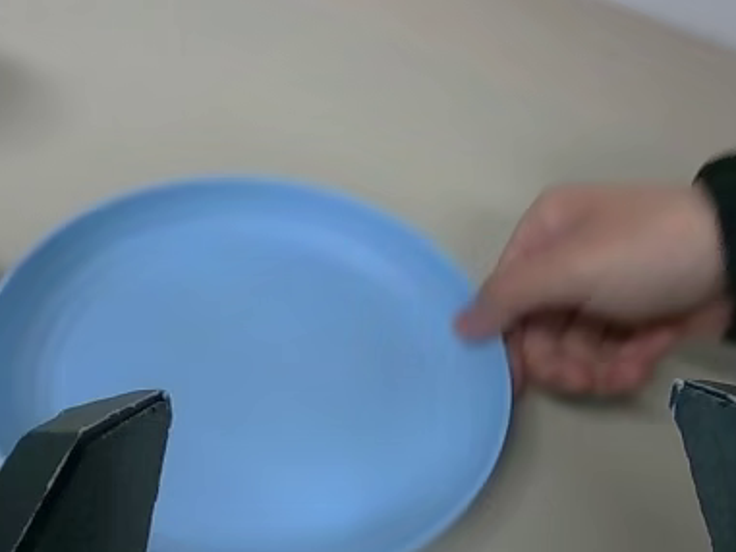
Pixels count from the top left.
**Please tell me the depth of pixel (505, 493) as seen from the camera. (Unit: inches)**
11.6 inches, roughly.

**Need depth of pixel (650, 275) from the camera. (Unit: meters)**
The depth is 0.276 meters.

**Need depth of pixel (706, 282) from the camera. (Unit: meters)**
Depth: 0.276 meters.

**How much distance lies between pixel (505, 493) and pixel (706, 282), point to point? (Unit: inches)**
4.2 inches or so.

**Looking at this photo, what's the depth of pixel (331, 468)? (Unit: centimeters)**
That's 27.9 centimeters.

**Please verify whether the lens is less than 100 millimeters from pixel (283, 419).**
No

